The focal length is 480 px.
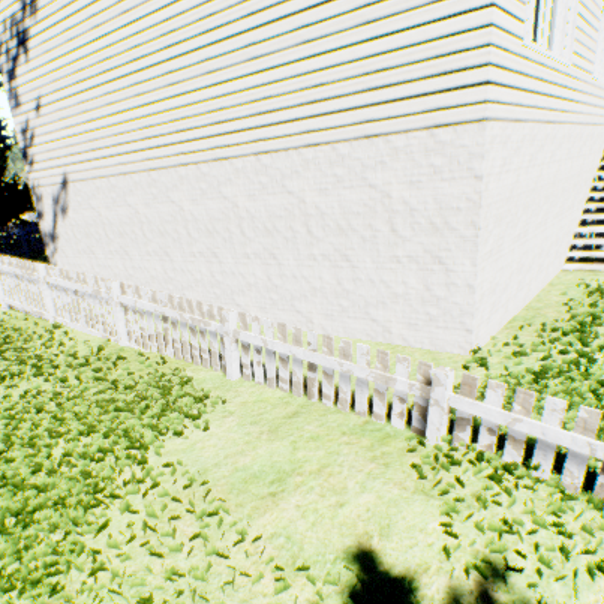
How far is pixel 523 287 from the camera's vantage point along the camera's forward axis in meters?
7.95

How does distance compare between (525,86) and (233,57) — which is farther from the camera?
(233,57)

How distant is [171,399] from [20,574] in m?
2.49

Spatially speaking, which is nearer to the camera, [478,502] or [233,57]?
[478,502]

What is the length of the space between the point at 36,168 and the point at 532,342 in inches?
419

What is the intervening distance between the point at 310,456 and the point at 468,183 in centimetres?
355

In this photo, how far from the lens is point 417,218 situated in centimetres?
613

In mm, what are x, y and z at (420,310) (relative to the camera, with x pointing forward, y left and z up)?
(6375, -1490, -160)

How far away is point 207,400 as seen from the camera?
208 inches

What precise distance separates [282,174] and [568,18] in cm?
506

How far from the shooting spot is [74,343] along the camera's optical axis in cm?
753

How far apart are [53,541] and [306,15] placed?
6.35 metres

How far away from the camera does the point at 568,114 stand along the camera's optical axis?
8.93 m

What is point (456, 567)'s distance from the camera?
299cm

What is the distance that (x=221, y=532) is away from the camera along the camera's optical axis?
331 centimetres

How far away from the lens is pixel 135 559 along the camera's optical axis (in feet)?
10.0

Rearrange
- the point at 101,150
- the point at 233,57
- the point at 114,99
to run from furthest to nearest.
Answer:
the point at 101,150 → the point at 114,99 → the point at 233,57

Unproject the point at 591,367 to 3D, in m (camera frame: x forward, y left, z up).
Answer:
(5.48, -3.11, -0.76)

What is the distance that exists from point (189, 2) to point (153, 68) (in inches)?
46.2

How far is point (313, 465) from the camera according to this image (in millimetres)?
3931

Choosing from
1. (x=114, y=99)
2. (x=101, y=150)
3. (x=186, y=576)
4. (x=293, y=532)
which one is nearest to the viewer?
(x=186, y=576)

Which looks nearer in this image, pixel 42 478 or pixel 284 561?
pixel 284 561

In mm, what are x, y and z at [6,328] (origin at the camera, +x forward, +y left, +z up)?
(8894, 5797, -541)
